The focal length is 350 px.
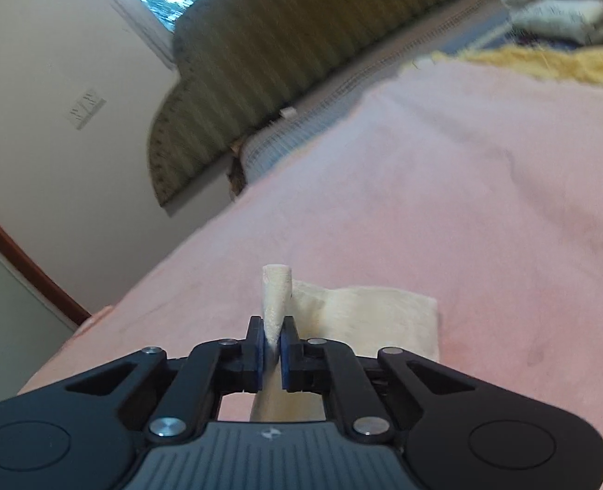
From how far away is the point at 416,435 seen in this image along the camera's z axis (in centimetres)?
5.4

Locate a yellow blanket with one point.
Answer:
[553,63]

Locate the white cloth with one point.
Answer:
(275, 300)

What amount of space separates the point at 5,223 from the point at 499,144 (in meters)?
1.823

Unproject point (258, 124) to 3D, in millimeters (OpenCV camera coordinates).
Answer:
(-156, -452, 1250)

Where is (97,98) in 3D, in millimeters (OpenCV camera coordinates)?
(-788, -585, 1113)

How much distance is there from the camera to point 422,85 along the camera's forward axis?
1.610 feet

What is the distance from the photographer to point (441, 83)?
45.7 centimetres

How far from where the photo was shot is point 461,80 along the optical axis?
42.6cm

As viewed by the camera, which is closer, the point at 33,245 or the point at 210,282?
the point at 210,282

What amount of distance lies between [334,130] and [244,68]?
788 mm

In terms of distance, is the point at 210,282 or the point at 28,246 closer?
the point at 210,282

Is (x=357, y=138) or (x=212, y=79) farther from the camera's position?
(x=212, y=79)

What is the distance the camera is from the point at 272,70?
1.179 meters

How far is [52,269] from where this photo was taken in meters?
1.362

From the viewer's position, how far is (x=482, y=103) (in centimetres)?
34.9

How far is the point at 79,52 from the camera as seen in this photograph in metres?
1.016

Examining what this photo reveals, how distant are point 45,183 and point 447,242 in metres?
1.557

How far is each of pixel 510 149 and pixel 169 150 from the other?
122.0cm
